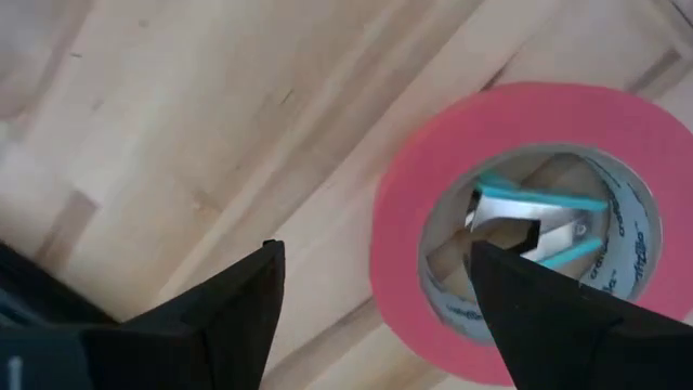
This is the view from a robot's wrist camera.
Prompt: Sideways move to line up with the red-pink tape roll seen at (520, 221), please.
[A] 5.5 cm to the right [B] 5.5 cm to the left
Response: A

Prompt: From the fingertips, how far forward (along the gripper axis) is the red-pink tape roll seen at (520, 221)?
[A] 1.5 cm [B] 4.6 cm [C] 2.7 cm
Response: C

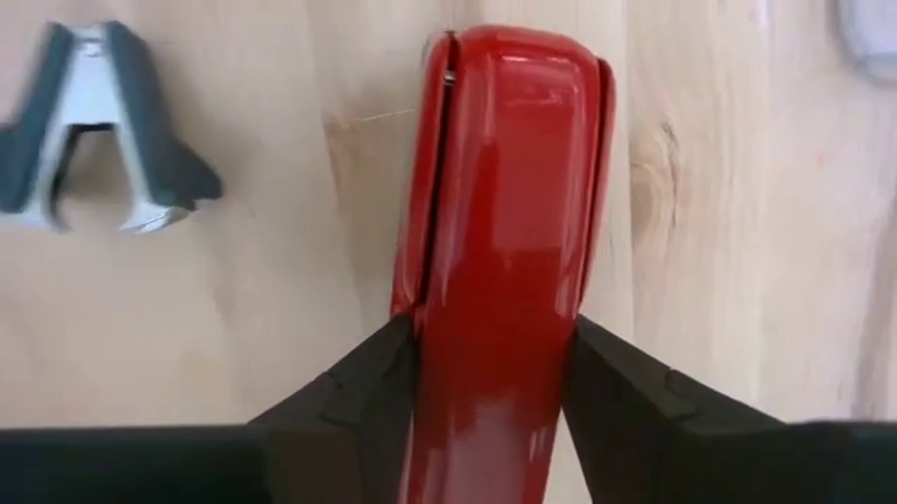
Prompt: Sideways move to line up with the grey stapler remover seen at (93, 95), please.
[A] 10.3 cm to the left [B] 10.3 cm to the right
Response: A

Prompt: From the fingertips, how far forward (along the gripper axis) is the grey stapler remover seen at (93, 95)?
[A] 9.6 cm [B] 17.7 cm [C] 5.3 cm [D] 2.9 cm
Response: D

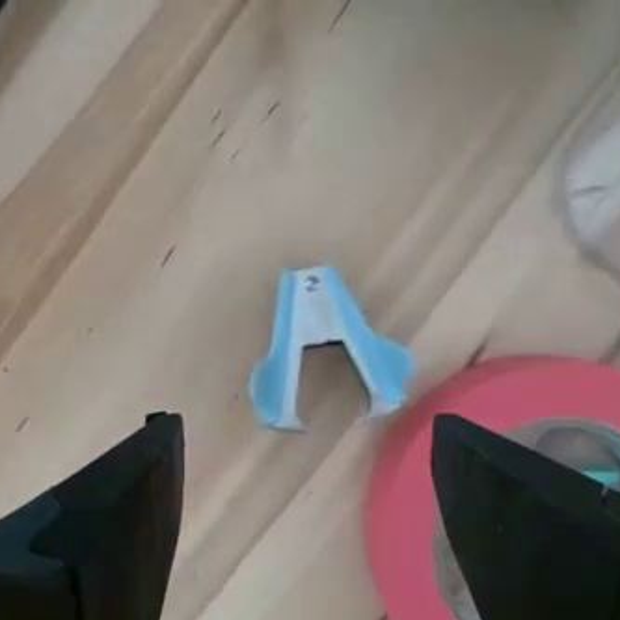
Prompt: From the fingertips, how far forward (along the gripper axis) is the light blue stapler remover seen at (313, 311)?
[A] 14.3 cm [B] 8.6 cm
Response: B

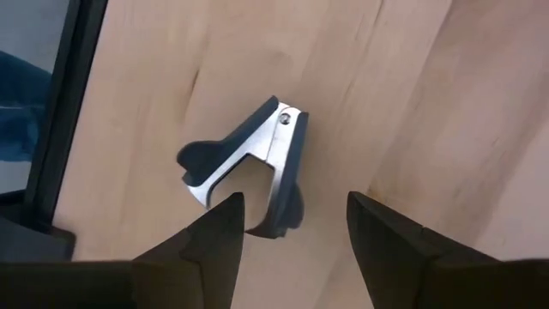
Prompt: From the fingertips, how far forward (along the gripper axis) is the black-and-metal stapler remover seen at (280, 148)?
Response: 0.6 cm

